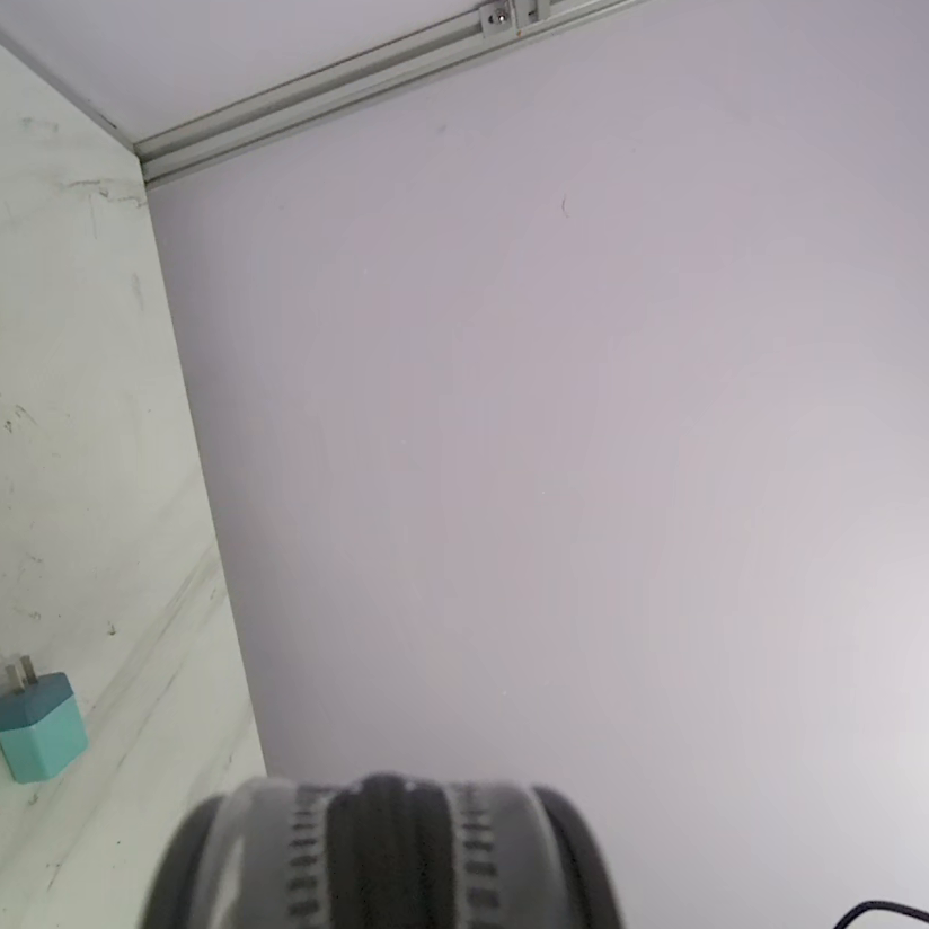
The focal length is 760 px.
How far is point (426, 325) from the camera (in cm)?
74.0
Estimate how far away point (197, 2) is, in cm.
60.5
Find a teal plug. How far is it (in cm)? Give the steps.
Position in the image: (38, 723)
Edge pixels: (18, 670), (58, 773)
Span in pixels = √((58 − 18)² + (773 − 670)²) = 110 px
Real span ≈ 6.1 cm
Depth = focal length × real span ÷ span in pixels = 760 × 6.1 ÷ 110 = 42.1 cm
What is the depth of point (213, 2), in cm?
60.9
